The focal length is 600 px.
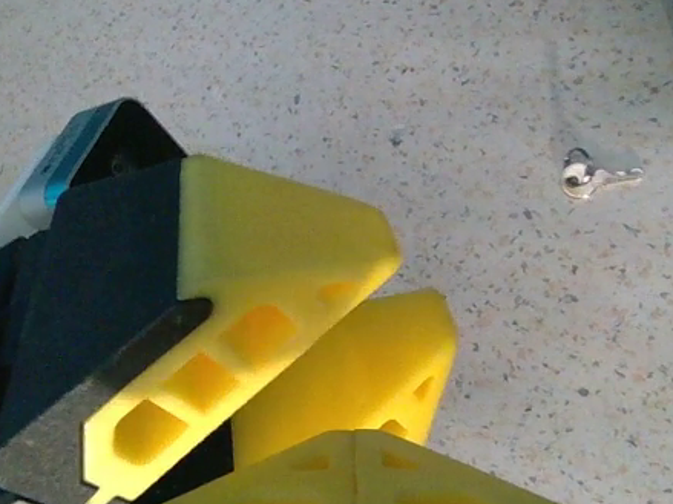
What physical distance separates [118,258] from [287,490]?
0.154 ft

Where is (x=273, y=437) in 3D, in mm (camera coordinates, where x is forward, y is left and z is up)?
(130, 14, -40)

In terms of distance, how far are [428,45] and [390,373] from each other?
19.9cm

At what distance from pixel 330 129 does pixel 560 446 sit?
0.180m

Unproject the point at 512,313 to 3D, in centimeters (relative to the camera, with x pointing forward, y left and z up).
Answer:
(25.1, -7.4, -2.6)

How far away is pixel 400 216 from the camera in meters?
0.280

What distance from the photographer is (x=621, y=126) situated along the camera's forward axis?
0.764 feet

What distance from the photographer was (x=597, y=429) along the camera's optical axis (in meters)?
0.232

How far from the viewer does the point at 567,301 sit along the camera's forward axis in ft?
0.787

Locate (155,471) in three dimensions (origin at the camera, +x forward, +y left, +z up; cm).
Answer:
(9.8, 2.9, -3.5)

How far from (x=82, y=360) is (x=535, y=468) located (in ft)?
0.683

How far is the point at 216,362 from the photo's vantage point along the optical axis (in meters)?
0.095

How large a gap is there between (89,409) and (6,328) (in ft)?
0.137

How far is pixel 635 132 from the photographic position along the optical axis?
230 millimetres

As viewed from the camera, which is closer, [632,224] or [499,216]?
[632,224]

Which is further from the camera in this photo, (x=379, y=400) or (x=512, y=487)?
(x=379, y=400)

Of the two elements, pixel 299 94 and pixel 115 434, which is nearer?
pixel 115 434

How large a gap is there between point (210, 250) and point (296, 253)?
14 millimetres

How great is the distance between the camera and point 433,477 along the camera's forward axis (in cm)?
7.5

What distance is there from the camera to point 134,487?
0.098m

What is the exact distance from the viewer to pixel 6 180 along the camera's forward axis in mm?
449

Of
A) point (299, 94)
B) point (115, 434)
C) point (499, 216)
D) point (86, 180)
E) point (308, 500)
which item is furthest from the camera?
point (299, 94)

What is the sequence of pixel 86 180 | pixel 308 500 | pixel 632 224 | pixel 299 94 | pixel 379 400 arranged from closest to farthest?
1. pixel 308 500
2. pixel 379 400
3. pixel 86 180
4. pixel 632 224
5. pixel 299 94
